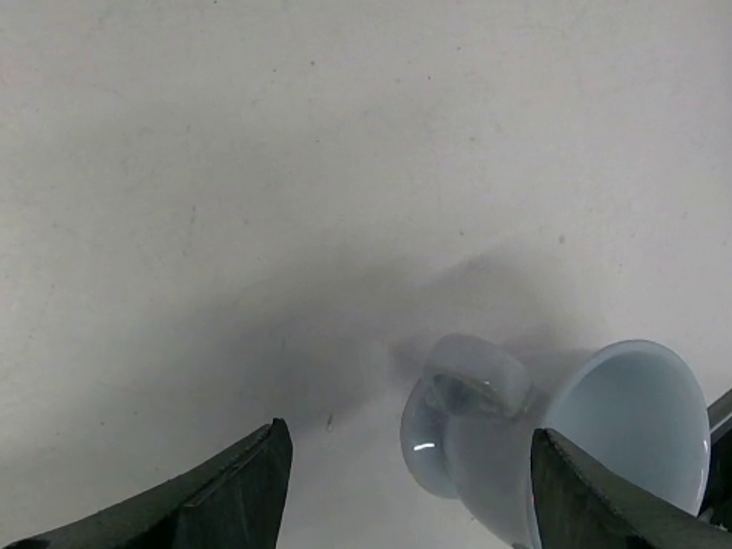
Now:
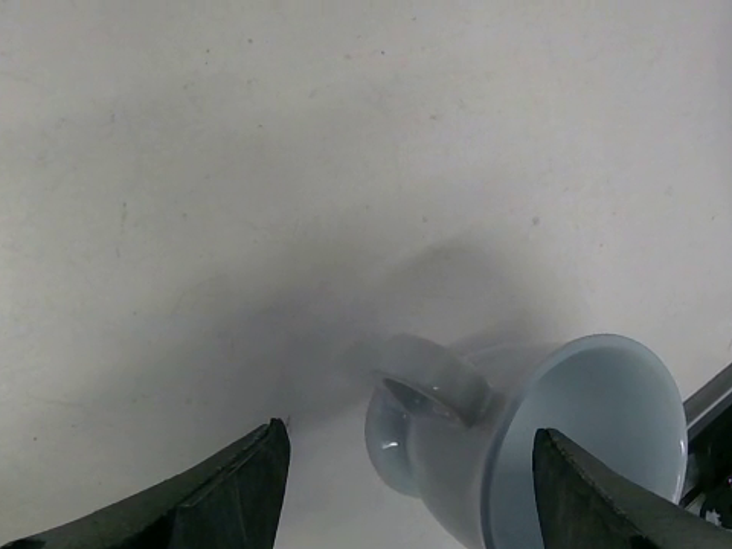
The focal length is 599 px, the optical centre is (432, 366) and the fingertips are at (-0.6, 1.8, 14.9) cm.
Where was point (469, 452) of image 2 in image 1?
[514, 447]
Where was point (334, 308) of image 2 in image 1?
[377, 313]
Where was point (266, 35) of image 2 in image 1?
[326, 58]
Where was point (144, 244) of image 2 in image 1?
[209, 246]
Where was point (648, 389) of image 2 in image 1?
[677, 395]
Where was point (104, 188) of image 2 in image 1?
[176, 192]
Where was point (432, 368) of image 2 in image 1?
[485, 363]
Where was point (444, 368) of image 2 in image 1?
[496, 364]
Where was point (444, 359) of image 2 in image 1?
[496, 355]
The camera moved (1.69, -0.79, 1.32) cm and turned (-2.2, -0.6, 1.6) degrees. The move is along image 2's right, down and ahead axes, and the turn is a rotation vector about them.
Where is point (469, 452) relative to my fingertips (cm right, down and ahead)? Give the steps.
Match in image 1: (514, 447)
Lens distortion: small
Corrected for the turn = (514, 447) rotated by (2.2, 0.6, -1.6) degrees = (522, 421)
Shift in x = 522 - 469 = 53 px
Pixels from centre = 522 - 432 = 90 px
Depth = (focal length × move right - pixels from centre × move ahead) / shift = (599 × 1.69 - 90 × 1.32) / 53 = (1012.31 - 118.8) / 53 = 893.51 / 53 = 16.9 cm
Right of the camera = (x - centre x) × depth / focal length = (469 - 432) × 16.9 / 599 = 1.0 cm
Down from the camera = (y - centre y) × depth / focal length = (452 - 366) × 16.9 / 599 = 2.4 cm
Offset = (right, down, depth) - fingertips = (1.0, 2.4, 16.9) - (-0.6, 1.8, 14.9) = (1.6, 0.6, 2.0) cm
Between the fingers? no
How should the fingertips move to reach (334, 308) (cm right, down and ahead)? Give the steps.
Match in image 1: (377, 313)
Lens distortion: small
Corrected for the turn = (377, 313) rotated by (2.2, 0.6, -1.6) degrees = (381, 291)
Shift in x = 381 - 334 = 47 px
Pixels from centre = 381 - 432 = -51 px
Depth = (focal length × move right - pixels from centre × move ahead) / shift = (599 × 1.69 - (-51) × 1.32) / 47 = (1012.31 - (-67.32)) / 47 = 1079.63 / 47 = 23.0 cm
Right of the camera = (x - centre x) × depth / focal length = (334 - 432) × 23.0 / 599 = -3.8 cm
Down from the camera = (y - centre y) × depth / focal length = (308 - 366) × 23.0 / 599 = -2.2 cm
Offset = (right, down, depth) - fingertips = (-3.8, -2.2, 23.0) - (-0.6, 1.8, 14.9) = (-3.2, -4.0, 8.1) cm
Between the fingers? no
